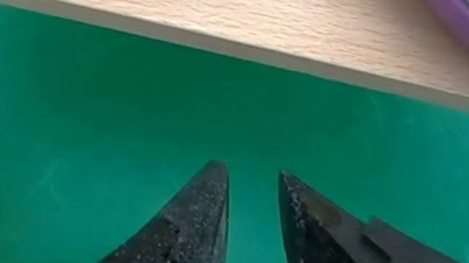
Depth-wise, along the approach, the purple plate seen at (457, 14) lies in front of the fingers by 45 millimetres.
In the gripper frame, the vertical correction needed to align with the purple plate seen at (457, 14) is 33 millimetres up.
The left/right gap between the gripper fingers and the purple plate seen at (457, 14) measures 70 millimetres right.
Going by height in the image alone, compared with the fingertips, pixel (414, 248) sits lower.
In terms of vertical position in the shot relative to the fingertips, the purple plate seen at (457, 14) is further up.
